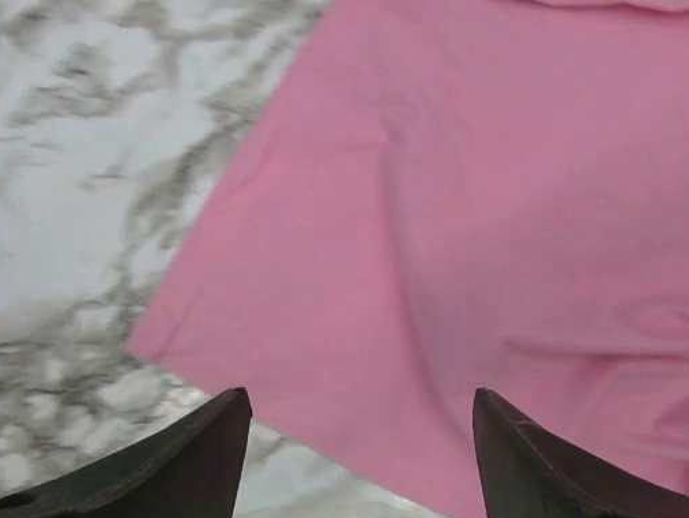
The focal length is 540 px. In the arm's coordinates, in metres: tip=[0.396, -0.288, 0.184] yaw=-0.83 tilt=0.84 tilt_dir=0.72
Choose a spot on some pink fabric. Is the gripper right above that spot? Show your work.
Pink fabric: at (515, 205)
Going straight down, the gripper lands at: (364, 355)
Offset right in the image ≈ 0.085 m
Offset up in the image ≈ 0.086 m
Image right, in the arm's axes = (cos(yaw), sin(yaw)) = (cos(-0.83), sin(-0.83)) = (0.675, -0.738)
Image up, in the arm's axes = (-sin(yaw), cos(yaw)) = (0.738, 0.675)
Move = offset right × image right + offset up × image up = 0.085 × (0.675, -0.738) + 0.086 × (0.738, 0.675) = (0.121, -0.005) m
Target = tip + move = (0.396, -0.288) + (0.121, -0.005) = (0.517, -0.293) m
Distance to move = √(0.121² + (-0.005)²) = 0.121 m
Lined up (within 0.02 m)? 0.121 ≥ 0.02, so no
